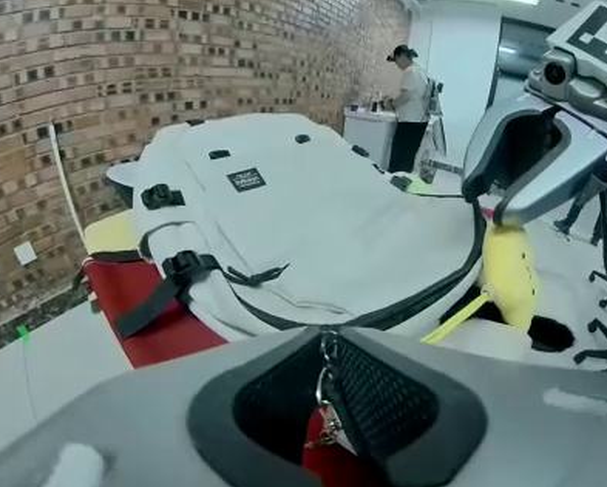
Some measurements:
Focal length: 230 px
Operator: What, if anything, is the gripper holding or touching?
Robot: The gripper at the bottom of the view appears to be holding a metal chain or clasp with something red attached.
Operator: How far from pixel column 255, row 39 is the backpack at column 306, row 218 (millimetres)?
Robot: 1529 millimeters
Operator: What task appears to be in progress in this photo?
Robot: The gripper appears to be handling a small item on a metal chain near a bag, although the exact goal is not clear.
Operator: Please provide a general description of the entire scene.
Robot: A large, pale backpack with black buckles and a dark label lies in front of a grey gripper, with red material and a soft yellow object beside it. Another gripper-like device is visible at the upper right. In the background, a person wearing a dark cap and a light top stands at a white counter near a brick-patterned wall.
Operator: What's the z-distance of the backpack at column 306, row 218 from the camera (millimetres)?
Robot: 268 millimeters
